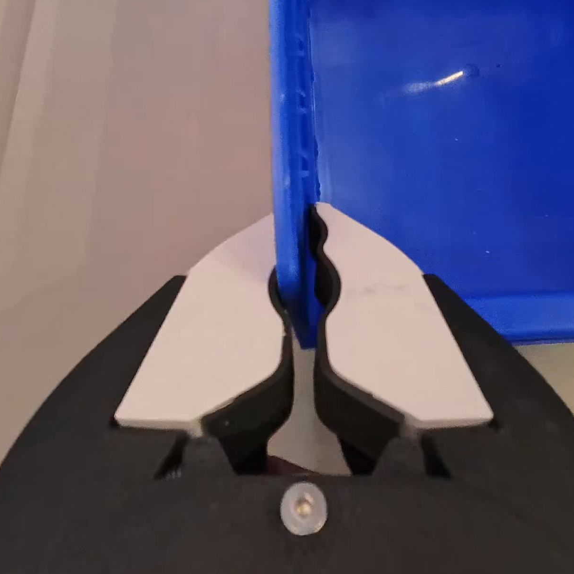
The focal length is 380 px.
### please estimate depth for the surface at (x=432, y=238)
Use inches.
It's roughly 7.4 in from the lens.

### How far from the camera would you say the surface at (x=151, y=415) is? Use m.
0.068 m from the camera.

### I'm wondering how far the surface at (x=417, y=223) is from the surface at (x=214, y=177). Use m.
Around 0.109 m.

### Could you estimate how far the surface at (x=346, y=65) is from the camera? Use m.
0.198 m from the camera.

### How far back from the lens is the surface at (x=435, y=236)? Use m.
0.187 m.

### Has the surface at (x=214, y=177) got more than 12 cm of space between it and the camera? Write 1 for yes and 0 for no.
1

